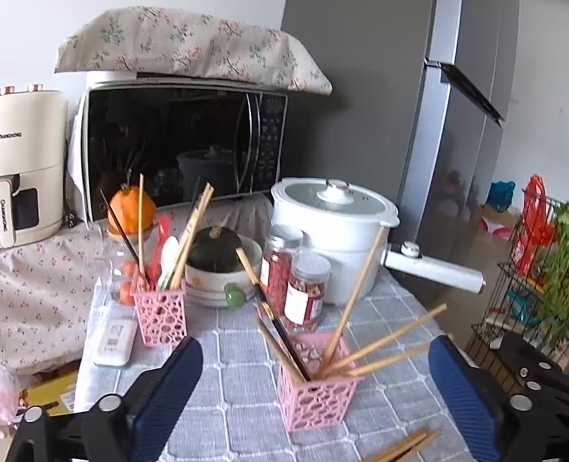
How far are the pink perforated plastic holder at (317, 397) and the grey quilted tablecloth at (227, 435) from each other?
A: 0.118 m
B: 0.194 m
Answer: A
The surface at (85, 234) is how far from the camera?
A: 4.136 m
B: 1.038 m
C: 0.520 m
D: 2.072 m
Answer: C
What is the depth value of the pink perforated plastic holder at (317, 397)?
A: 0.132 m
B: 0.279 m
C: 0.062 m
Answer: B
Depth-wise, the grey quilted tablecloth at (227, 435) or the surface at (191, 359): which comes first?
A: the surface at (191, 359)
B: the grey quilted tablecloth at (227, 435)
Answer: A
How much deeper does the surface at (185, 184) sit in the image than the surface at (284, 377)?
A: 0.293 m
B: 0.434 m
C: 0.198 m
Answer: A
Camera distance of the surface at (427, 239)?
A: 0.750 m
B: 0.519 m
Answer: A
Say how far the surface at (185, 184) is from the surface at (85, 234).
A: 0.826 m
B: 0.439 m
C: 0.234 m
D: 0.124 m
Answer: C
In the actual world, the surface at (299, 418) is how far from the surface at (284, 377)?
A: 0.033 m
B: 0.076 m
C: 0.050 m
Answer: C
